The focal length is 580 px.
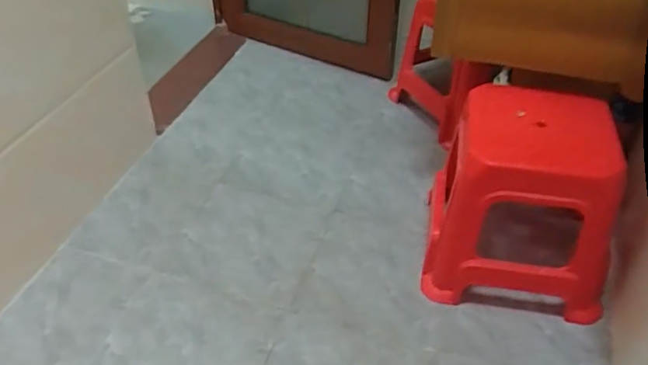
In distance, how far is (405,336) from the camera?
110.0cm

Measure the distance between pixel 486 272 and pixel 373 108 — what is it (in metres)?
0.703

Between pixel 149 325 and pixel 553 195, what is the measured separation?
30.73 inches

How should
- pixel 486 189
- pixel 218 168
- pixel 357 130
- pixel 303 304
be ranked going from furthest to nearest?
pixel 357 130
pixel 218 168
pixel 303 304
pixel 486 189

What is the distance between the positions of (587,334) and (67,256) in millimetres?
1075

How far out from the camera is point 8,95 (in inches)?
42.62

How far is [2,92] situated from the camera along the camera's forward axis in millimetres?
1063

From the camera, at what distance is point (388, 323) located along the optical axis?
1.124m

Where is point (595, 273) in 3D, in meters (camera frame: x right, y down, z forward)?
(0.506, 0.170, 1.080)

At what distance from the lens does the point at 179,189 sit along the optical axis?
53.11 inches

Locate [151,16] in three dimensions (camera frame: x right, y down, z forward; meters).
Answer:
(-0.639, -0.616, 2.151)

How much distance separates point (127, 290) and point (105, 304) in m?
0.048

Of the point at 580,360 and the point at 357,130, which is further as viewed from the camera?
the point at 357,130

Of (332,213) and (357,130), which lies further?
(357,130)

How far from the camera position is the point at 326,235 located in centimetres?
130.2

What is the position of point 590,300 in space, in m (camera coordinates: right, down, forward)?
(0.511, 0.227, 1.110)

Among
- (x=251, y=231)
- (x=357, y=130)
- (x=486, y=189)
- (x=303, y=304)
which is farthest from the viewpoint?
(x=357, y=130)

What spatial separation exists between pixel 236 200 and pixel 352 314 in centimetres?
40.5

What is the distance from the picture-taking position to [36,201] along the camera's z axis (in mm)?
1146

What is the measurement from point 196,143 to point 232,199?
24.6cm

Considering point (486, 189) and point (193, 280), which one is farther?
point (193, 280)

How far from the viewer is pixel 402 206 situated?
53.77 inches

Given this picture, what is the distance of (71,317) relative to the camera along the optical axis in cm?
113.6
